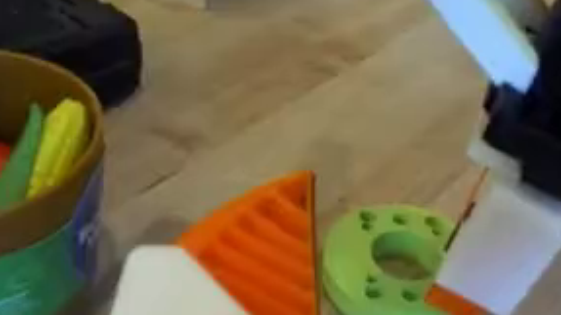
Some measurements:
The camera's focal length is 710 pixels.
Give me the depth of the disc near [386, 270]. Its depth is about 39.3 cm.
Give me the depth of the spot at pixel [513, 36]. Its depth is about 24.8 cm.
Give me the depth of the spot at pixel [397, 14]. Its depth is about 66.8 cm.
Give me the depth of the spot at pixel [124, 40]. Its depth is about 48.4 cm.
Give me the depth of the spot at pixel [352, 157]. Its depth is about 48.2 cm.
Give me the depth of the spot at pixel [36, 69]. Its depth is about 35.7 cm.
